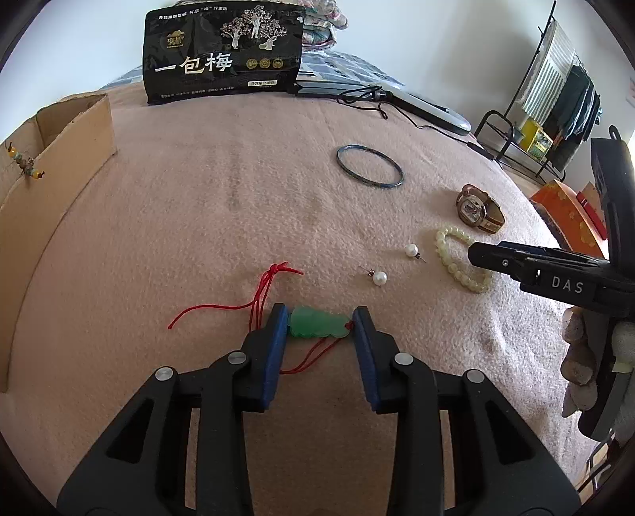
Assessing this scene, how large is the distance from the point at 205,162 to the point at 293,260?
0.119 m

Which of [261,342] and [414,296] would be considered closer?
[261,342]

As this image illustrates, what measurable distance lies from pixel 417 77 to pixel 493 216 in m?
1.684

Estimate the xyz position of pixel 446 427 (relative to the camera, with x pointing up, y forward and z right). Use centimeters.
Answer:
(-9.6, 9.2, 6.9)

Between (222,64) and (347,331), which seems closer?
(347,331)

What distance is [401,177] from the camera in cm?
22.2

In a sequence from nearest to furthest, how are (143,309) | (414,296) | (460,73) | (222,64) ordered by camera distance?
(143,309) < (414,296) < (222,64) < (460,73)

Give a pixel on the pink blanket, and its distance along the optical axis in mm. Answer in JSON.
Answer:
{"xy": [238, 191], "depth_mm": 164}

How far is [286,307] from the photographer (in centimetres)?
11.6

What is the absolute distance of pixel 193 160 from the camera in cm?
17.7

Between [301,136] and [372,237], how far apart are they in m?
0.140

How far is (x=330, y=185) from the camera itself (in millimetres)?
191

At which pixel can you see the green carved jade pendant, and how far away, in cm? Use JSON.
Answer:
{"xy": [318, 322], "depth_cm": 11.6}

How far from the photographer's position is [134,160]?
16.4 cm

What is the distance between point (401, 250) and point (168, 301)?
5.81 inches

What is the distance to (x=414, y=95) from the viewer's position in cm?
54.1

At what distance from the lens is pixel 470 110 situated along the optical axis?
1.507m

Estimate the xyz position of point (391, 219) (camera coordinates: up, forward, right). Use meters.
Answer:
(0.024, 0.181, 0.056)

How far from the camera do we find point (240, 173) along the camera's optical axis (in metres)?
0.176
